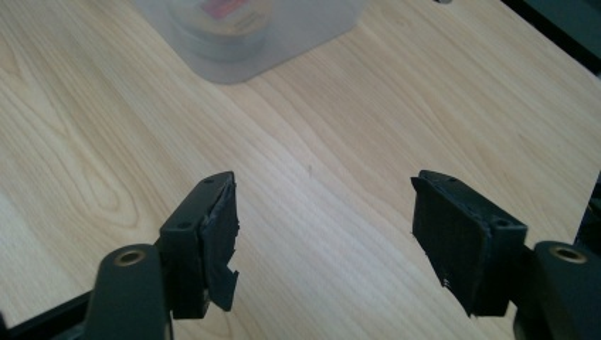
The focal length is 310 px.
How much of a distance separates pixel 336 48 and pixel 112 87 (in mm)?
175

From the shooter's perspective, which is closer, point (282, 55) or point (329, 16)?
point (282, 55)

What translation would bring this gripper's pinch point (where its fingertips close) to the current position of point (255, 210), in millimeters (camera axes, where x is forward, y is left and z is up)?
(72, 35, -15)

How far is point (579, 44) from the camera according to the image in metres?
1.290

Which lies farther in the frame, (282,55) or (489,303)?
(282,55)

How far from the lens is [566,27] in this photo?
50.06 inches

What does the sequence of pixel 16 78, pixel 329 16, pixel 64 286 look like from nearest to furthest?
pixel 64 286 < pixel 16 78 < pixel 329 16

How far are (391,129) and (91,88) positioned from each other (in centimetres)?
20.9

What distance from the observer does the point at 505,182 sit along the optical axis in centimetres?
24.9

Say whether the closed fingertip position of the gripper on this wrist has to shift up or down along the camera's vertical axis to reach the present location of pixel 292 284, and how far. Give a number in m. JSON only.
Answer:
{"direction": "down", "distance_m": 0.055}

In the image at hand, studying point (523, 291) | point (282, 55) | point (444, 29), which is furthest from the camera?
point (444, 29)

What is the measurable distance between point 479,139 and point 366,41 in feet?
0.434

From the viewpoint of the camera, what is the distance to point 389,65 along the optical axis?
0.274 m

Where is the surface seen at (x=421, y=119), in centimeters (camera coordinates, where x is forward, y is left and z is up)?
(25.5, -10.2, 4.3)

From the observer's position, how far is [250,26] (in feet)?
0.702

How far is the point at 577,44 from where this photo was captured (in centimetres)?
129.9

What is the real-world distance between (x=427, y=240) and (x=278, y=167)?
0.121 m

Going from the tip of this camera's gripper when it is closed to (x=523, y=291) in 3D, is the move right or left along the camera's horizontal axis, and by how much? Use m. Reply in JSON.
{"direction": "right", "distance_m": 0.040}

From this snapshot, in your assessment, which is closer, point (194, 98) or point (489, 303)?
point (489, 303)

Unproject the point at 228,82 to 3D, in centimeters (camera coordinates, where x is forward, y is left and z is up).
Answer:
(21.9, 5.0, 6.3)

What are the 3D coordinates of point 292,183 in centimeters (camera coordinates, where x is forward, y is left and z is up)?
(19.8, 0.4, -0.8)

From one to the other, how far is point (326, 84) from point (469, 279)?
0.644 feet

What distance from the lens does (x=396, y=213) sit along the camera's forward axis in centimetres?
20.9

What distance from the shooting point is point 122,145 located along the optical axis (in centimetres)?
18.0

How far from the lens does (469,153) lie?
25.3cm

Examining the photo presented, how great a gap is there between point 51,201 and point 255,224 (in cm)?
10.6

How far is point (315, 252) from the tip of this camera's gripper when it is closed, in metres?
0.081
